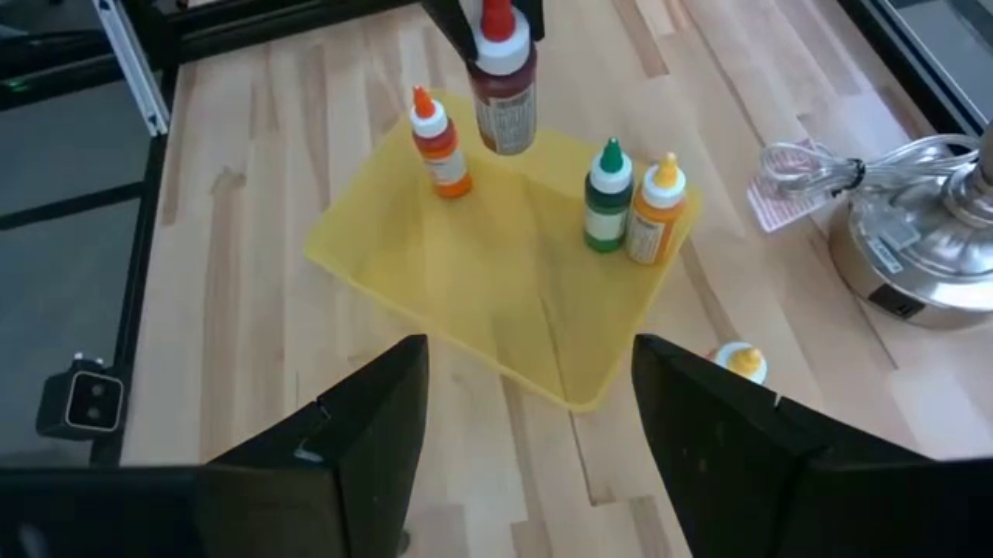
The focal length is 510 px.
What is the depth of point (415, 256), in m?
0.45
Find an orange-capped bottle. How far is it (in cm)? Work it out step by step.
Position in the image: (436, 138)
Edge pixels: (419, 149), (456, 133)
Size in the image = √((456 - 419)² + (149 - 133)²) = 40 px
Physical size ≈ 3.3 cm
Depth = focal length · physical size / size in the image = 510 · 3.3 / 40 = 42.1 cm
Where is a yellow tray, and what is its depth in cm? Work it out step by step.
Position in the image: (477, 261)
Edge pixels: (368, 160), (645, 306)
Size in the image = √((645 - 368)² + (306 - 160)²) = 313 px
Physical size ≈ 25.6 cm
Depth = focal length · physical size / size in the image = 510 · 25.6 / 313 = 41.7 cm
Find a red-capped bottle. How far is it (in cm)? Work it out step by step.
Position in the image: (501, 72)
Edge pixels: (470, 77), (534, 77)
Size in the image = 534 - 470 = 64 px
Physical size ≈ 3.0 cm
Depth = focal length · physical size / size in the image = 510 · 3.0 / 64 = 23.9 cm
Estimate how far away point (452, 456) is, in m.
0.37
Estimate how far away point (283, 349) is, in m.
0.43
